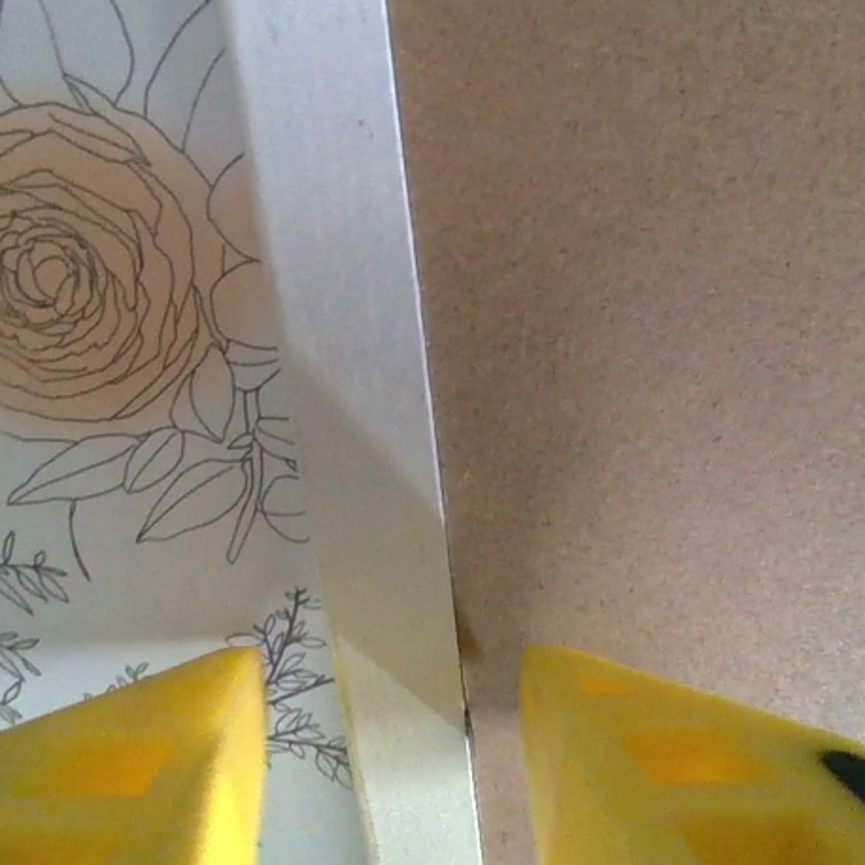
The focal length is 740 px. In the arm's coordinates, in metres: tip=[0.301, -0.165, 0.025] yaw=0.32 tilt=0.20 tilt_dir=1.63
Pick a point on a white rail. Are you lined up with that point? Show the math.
White rail: pixel (337, 337)
Going straight down, the gripper lands at: (392, 656)
Offset right in the image: about -0.005 m
Offset up in the image: about 0.044 m
Image right, in the arm's axes = (cos(yaw), sin(yaw)) = (cos(0.32), sin(0.32)) = (0.949, 0.315)
Image up, in the arm's axes = (-sin(yaw), cos(yaw)) = (-0.315, 0.949)
Move = offset right * image right + offset up * image up = -0.005 * (0.949, 0.315) + 0.044 * (-0.315, 0.949) = (-0.019, 0.040) m
New position = tip + move = (0.301, -0.165) + (-0.019, 0.040) = (0.282, -0.125) m
Distance to move = sqrt((-0.019)^2 + 0.040^2) = 0.044 m
Lined up (within 0.02 m)? 0.044 >= 0.02, so no
